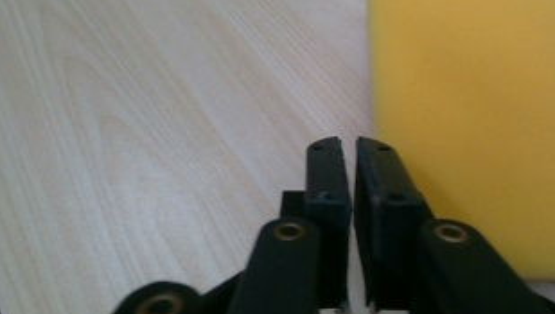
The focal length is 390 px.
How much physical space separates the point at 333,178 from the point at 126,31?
0.153 meters

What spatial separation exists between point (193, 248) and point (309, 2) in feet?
0.374

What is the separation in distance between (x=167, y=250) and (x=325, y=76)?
9.1 centimetres

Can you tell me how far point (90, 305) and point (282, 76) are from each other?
0.114 meters

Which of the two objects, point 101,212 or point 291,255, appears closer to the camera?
point 291,255

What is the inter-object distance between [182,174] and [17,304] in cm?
7.9

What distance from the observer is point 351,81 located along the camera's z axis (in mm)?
153

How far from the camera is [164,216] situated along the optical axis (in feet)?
0.510

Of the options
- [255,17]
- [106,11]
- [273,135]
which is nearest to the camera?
[273,135]

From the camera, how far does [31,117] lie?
0.189m

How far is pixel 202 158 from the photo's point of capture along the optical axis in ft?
0.522

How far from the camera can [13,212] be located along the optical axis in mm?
174

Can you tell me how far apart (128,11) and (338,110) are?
0.121m

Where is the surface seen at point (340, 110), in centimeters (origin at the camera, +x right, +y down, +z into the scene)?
(2.5, -1.8, 15.0)

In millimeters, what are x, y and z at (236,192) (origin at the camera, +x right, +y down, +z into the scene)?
(-15, 13, 151)

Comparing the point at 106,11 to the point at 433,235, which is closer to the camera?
the point at 433,235

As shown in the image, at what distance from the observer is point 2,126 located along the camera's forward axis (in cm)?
19.2

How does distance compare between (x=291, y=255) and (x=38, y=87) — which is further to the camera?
(x=38, y=87)

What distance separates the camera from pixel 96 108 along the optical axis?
18.1 centimetres

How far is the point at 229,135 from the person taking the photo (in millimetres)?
159

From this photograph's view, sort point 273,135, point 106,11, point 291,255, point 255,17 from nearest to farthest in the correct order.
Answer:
point 291,255
point 273,135
point 255,17
point 106,11

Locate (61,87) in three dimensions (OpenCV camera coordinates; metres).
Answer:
(-0.101, -0.033, 0.191)

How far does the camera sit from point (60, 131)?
0.182m
